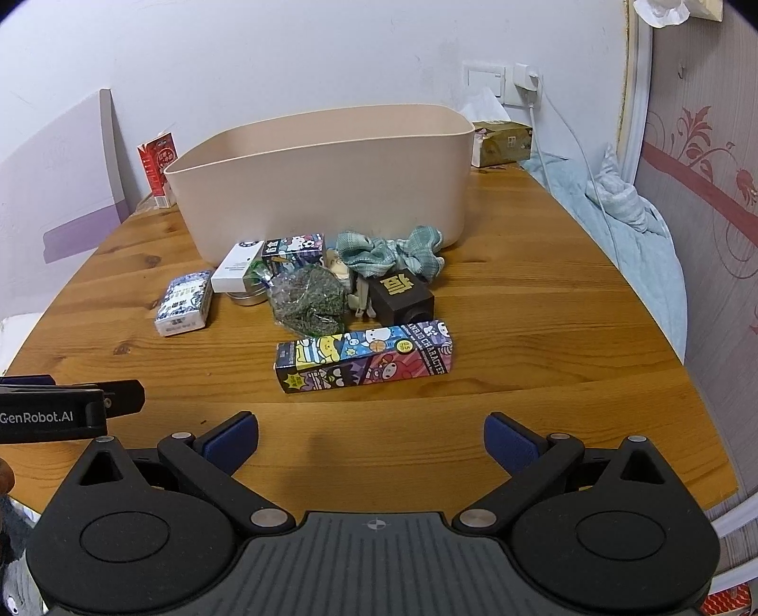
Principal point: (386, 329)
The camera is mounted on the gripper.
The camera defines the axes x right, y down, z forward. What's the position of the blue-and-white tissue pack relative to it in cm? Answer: (-16.4, -2.5, 27.0)
